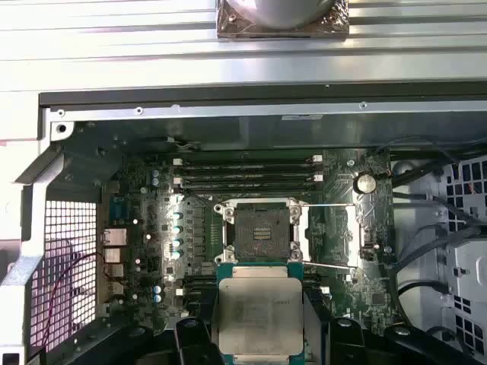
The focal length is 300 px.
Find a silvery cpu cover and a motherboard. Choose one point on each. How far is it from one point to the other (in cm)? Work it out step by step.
Silvery cpu cover: at (242, 18), depth: about 36.0 cm
Motherboard: at (190, 211), depth: about 32.9 cm
Offset in the image plane: about 23.5 cm
Depth offset = 36.0 - 32.9 = 3.1 cm
Straight-line distance = sqrt(offset in the image plane^2 + depth offset^2) = sqrt(23.5^2 + 3.1^2) = 23.7 cm
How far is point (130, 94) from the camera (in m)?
0.188
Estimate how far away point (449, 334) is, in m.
0.325
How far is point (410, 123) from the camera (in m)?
0.237
